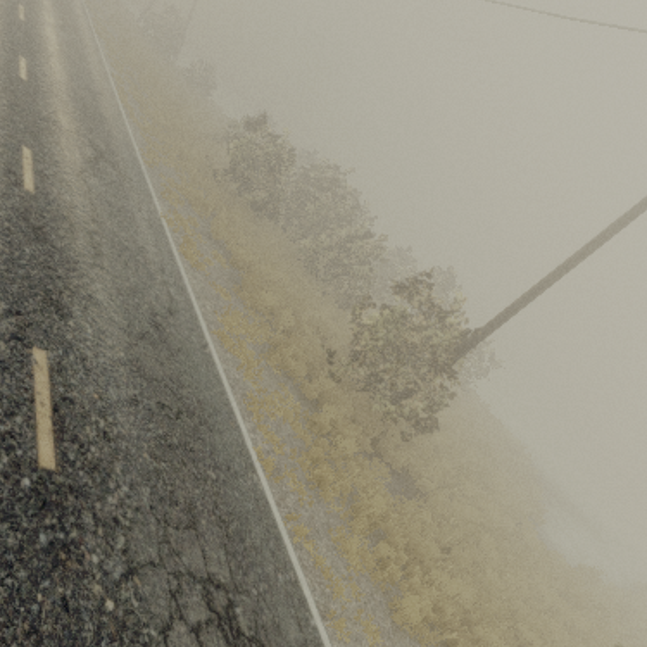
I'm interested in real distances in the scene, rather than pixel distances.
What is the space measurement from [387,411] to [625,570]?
71.6 ft

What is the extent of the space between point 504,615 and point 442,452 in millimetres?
6352

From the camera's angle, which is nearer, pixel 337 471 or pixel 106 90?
pixel 337 471

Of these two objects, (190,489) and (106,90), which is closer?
(190,489)

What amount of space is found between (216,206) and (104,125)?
14.6 ft

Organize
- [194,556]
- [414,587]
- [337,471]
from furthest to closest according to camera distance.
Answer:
[337,471] > [414,587] > [194,556]

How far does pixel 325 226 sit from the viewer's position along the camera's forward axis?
23507 millimetres

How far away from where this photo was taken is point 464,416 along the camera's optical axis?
23.2 m

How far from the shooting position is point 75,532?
4566 mm

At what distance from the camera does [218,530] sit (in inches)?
245

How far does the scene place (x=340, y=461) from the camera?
10.9 m

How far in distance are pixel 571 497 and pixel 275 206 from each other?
2372cm

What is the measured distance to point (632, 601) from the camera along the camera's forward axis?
21661 mm

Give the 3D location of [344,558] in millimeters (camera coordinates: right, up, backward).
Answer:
(301, -3694, -8466)

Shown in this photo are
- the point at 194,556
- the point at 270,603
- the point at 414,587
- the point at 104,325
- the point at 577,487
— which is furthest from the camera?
the point at 577,487

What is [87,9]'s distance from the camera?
29424 millimetres

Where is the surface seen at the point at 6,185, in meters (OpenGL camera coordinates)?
(-5.07, 2.20, -8.39)

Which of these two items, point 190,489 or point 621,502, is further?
point 621,502

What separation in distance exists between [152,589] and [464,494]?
12.4 metres

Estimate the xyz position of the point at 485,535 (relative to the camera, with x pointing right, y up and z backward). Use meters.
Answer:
(3.77, -5.10, -13.44)

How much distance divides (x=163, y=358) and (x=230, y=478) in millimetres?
2226
